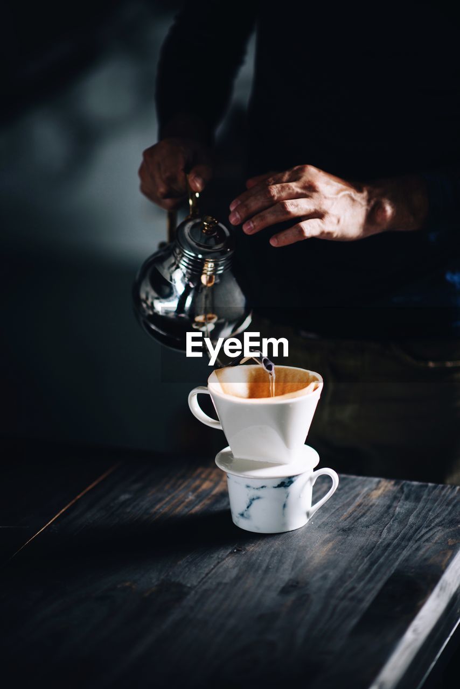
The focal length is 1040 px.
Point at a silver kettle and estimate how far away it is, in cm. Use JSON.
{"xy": [192, 284], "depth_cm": 114.2}
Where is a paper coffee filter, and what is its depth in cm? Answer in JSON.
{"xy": [261, 384], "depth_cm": 109.0}
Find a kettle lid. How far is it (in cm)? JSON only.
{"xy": [204, 238], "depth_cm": 112.5}
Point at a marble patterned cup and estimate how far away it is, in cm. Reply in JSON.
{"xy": [272, 494], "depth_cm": 104.0}
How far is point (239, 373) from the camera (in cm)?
108.7
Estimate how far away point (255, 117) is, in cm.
147.8
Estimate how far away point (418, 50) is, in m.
1.315
